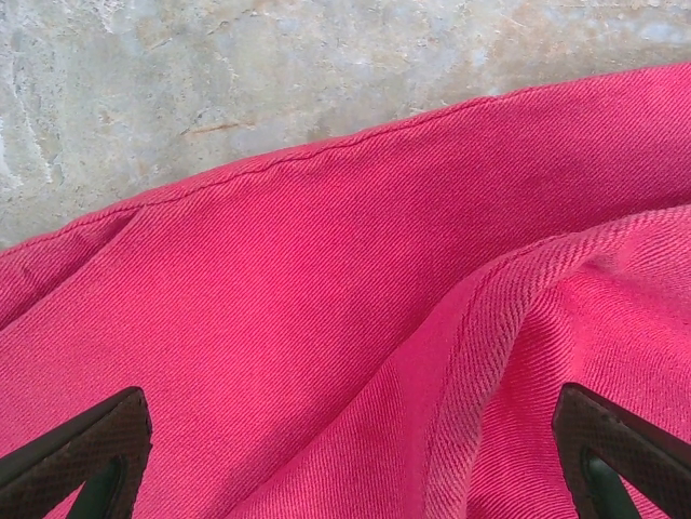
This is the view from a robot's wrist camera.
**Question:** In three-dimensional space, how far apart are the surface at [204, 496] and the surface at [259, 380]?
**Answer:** approximately 0.054 m

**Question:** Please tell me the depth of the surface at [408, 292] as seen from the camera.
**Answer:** approximately 0.167 m

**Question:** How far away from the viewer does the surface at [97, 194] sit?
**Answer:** approximately 0.178 m

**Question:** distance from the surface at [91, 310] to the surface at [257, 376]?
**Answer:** approximately 0.070 m

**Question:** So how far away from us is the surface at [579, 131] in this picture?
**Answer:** approximately 0.162 m

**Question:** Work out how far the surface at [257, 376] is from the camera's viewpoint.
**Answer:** approximately 0.169 m

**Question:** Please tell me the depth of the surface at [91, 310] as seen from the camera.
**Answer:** approximately 0.164 m

